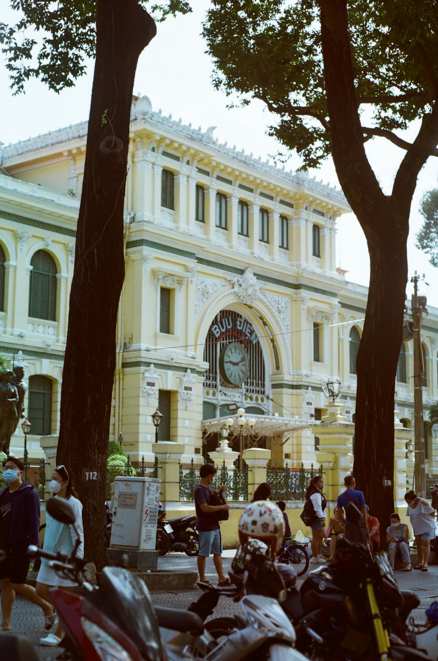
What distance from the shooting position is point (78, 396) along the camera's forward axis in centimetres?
1085

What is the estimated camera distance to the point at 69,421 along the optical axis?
10.9m

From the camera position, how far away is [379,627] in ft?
15.3

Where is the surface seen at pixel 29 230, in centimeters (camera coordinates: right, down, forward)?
(-675, -357, 3212)

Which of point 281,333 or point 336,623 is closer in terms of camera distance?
point 336,623

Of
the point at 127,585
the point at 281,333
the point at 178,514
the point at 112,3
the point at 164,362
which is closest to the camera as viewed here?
the point at 127,585

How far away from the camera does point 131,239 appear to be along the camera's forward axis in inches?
1353

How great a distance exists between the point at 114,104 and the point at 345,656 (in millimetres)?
8110

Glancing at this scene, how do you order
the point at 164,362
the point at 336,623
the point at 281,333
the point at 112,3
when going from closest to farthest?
the point at 336,623, the point at 112,3, the point at 164,362, the point at 281,333

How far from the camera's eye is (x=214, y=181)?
37.8 metres

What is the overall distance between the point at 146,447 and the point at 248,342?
28.2ft

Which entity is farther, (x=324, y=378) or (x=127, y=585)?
(x=324, y=378)

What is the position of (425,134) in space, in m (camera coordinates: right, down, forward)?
(3.17, -2.99, 13.79)

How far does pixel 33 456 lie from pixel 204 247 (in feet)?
36.6

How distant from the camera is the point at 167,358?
114 ft

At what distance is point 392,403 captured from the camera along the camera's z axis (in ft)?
43.1

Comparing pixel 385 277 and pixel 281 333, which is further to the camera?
pixel 281 333

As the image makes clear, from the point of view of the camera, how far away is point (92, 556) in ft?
35.4

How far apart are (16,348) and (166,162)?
9742mm

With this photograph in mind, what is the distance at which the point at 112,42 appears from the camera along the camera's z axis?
449 inches

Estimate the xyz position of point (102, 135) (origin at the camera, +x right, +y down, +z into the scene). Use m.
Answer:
(-1.47, -2.47, 11.42)

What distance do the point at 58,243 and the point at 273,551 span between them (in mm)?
29331

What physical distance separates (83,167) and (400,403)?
74.4 ft
